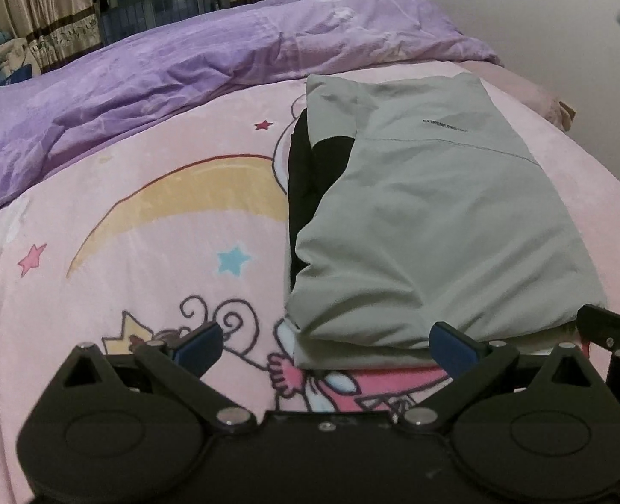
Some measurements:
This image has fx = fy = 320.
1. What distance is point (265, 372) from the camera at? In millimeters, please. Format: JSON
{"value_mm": 196}
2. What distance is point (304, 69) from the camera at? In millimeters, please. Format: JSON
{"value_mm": 529}
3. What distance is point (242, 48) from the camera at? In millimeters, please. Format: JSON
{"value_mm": 486}
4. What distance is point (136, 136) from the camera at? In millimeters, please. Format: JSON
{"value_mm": 379}
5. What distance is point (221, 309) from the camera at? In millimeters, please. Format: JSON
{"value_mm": 215}
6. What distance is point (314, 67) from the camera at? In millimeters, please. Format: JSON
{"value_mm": 529}
